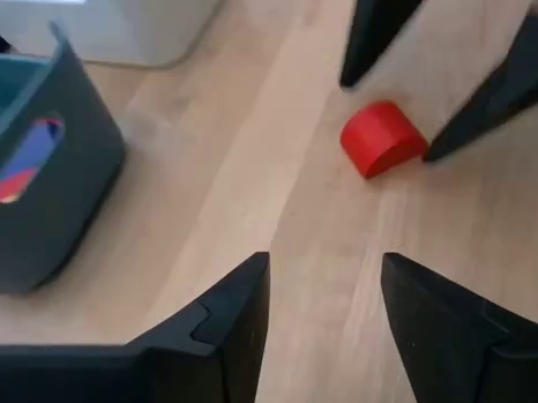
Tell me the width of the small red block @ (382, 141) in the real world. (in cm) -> 3.6 cm.
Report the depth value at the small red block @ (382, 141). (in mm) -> 187 mm.
